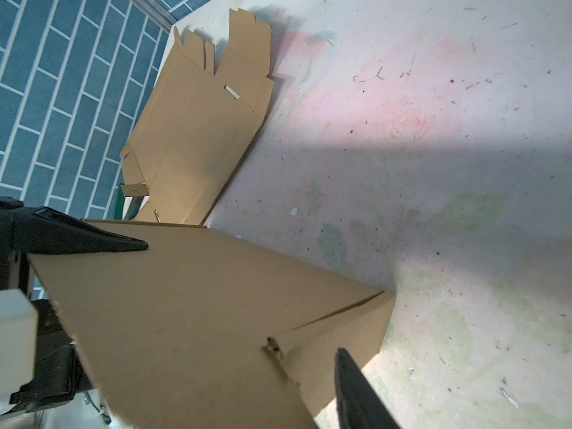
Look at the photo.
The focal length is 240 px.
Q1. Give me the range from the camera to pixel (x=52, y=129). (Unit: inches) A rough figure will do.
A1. 22 in

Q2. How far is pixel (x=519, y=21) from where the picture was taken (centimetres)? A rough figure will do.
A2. 21 cm

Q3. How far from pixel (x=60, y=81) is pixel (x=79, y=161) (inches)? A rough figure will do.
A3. 7 in

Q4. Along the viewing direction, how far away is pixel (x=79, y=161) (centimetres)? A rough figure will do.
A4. 62 cm

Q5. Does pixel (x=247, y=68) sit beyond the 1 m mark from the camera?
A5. no

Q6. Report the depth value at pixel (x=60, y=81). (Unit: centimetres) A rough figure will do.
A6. 57 cm

